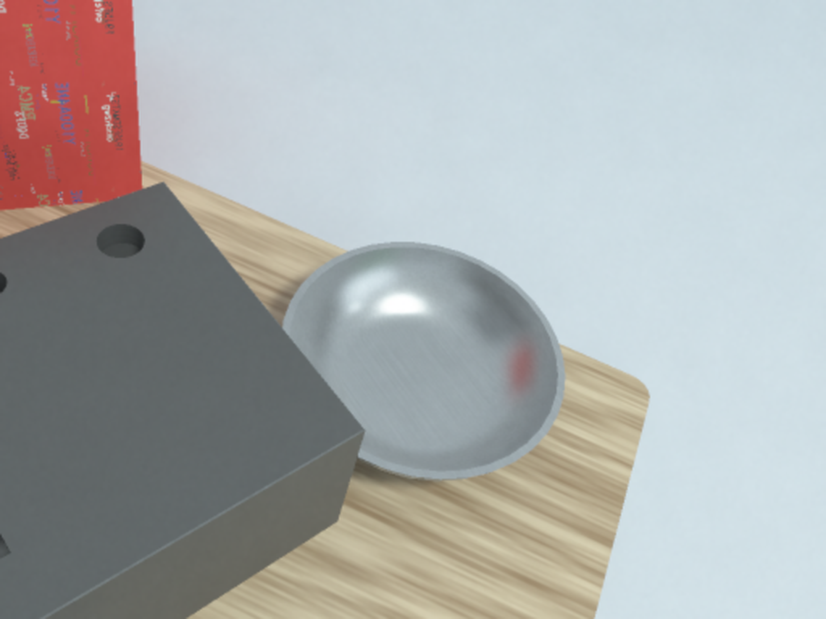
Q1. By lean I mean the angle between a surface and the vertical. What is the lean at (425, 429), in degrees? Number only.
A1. 90

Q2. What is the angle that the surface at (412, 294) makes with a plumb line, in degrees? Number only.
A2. 49

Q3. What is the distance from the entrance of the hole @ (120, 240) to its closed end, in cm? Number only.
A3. 1

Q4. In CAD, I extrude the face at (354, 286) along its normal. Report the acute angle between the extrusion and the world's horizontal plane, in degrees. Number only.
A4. 39

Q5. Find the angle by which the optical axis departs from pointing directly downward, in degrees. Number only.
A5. 40

